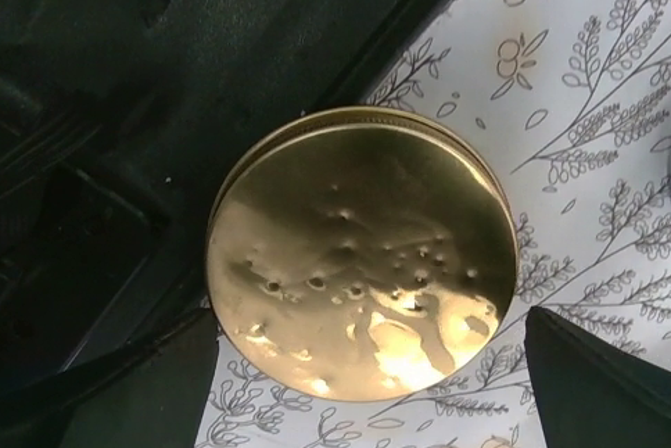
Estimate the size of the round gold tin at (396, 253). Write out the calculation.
Actual span ≈ 7.3 cm
Opposite edges: (207, 253), (517, 253)
Span in pixels = 517 − 207 = 310 px
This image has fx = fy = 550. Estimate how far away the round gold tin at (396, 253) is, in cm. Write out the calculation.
Distance from the camera = focal length × actual span ÷ span in pixels = 550 × 7.3 ÷ 310 = 13.0 cm
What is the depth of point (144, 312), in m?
0.158
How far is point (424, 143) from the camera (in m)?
0.114
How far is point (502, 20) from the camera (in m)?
0.129
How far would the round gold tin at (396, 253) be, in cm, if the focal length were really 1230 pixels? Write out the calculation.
Distance from the camera = focal length × actual span ÷ span in pixels = 1230 × 7.3 ÷ 310 = 29.0 cm
